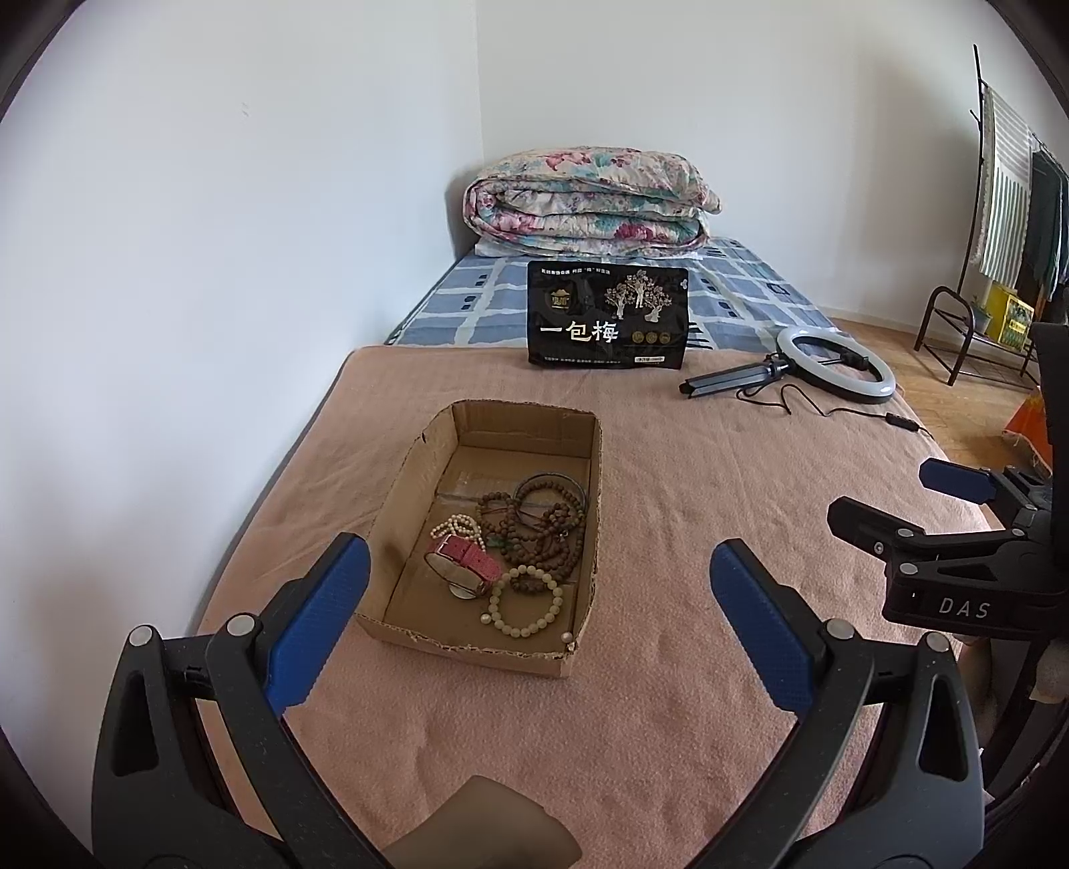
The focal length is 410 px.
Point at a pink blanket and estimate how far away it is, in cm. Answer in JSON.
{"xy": [669, 535], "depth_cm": 36.4}
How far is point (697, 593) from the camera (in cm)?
31.2
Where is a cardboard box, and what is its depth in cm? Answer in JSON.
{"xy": [428, 462], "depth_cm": 40.7}
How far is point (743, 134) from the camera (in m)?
1.178
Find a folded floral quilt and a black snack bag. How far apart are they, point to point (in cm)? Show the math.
Folded floral quilt: pixel (588, 201), depth ≈ 103.8 cm
Black snack bag: pixel (608, 315), depth ≈ 56.6 cm
Offset in the image plane ≈ 46.9 cm
Depth offset = 103.8 − 56.6 = 47.2 cm
Straight-line distance = √(offset in the image plane² + depth offset²) = √(46.9² + 47.2²) = 66.5 cm
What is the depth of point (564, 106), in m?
1.212
